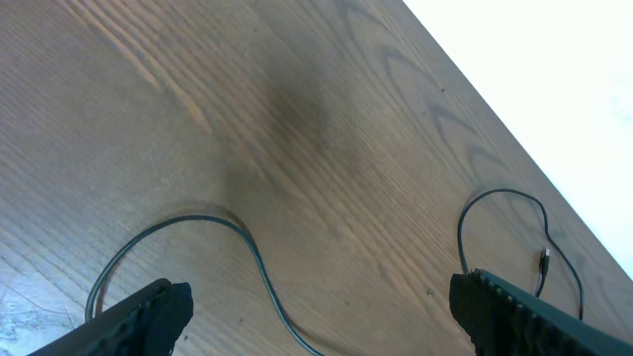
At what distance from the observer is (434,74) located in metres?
0.485

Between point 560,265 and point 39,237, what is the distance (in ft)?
2.396

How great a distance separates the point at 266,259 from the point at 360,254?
4.53 inches

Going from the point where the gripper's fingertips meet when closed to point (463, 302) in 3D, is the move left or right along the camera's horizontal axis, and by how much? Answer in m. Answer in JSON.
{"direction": "right", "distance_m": 0.042}

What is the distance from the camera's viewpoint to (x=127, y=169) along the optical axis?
11.08 inches

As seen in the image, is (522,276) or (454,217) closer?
(454,217)

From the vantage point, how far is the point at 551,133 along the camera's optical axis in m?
0.520

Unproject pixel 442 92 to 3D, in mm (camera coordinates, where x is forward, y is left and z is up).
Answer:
(488, -188, 131)

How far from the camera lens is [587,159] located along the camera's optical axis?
0.523 meters

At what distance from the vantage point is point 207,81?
32.6 cm

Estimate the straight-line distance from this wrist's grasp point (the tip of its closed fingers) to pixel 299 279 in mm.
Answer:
256

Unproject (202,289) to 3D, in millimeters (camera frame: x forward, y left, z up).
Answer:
(295, 108, -102)

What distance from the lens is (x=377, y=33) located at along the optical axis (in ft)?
1.452

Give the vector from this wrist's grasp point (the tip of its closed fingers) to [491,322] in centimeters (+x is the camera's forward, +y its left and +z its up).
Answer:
(-1.8, -4.2, -0.1)

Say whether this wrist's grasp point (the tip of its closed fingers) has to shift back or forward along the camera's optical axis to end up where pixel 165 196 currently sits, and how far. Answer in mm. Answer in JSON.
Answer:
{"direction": "forward", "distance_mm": 197}

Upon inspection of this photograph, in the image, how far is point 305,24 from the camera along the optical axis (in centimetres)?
39.0

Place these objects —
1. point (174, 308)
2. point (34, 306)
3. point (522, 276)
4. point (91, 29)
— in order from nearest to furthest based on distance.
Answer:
point (174, 308) < point (34, 306) < point (91, 29) < point (522, 276)

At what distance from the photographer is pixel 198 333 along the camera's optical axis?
11.35 inches

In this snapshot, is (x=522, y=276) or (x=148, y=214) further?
(x=522, y=276)

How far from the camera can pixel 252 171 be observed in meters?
0.334

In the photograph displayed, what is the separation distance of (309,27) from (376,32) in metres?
0.106

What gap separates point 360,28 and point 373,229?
268 millimetres

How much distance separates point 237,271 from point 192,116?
0.158 metres

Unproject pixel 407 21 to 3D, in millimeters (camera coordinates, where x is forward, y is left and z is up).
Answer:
(474, -132, 234)

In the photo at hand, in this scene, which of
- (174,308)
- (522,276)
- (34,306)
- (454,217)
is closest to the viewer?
(174,308)

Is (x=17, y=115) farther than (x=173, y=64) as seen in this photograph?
No

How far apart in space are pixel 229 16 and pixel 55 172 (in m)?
0.226
